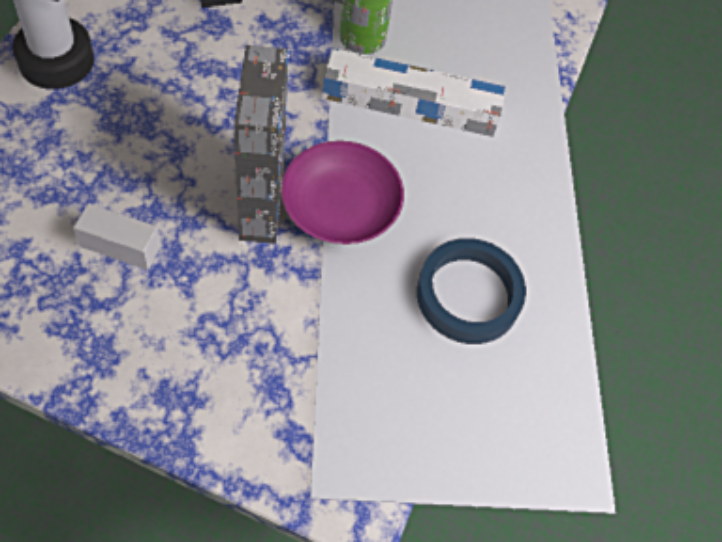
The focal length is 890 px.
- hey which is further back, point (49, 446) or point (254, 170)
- Point (49, 446)
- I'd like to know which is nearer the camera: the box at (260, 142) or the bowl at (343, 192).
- The box
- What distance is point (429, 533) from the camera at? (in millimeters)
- About 1409 mm
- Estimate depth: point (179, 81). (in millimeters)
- About 944 mm
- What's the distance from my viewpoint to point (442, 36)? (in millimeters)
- About 1006 mm
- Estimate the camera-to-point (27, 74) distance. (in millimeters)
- About 906 mm
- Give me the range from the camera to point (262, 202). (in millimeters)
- About 797 mm
